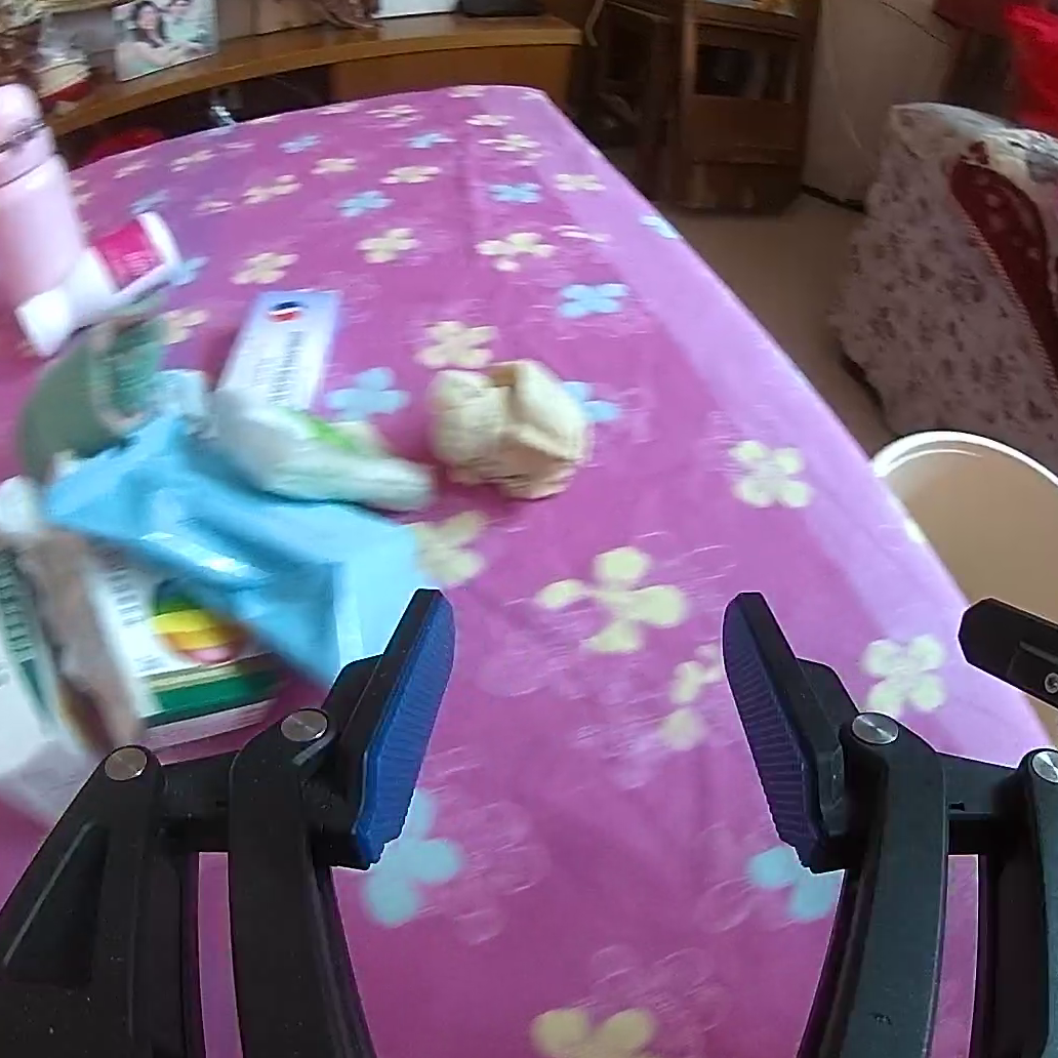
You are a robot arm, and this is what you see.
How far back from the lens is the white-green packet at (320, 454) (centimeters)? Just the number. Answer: 19.2
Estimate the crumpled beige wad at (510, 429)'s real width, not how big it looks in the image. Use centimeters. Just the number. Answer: 6.0
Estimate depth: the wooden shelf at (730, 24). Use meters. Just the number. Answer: 1.125
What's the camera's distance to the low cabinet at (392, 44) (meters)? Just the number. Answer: 1.066
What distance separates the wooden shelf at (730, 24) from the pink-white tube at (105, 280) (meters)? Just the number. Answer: 1.334
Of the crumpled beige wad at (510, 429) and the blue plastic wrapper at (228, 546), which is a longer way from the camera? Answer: crumpled beige wad
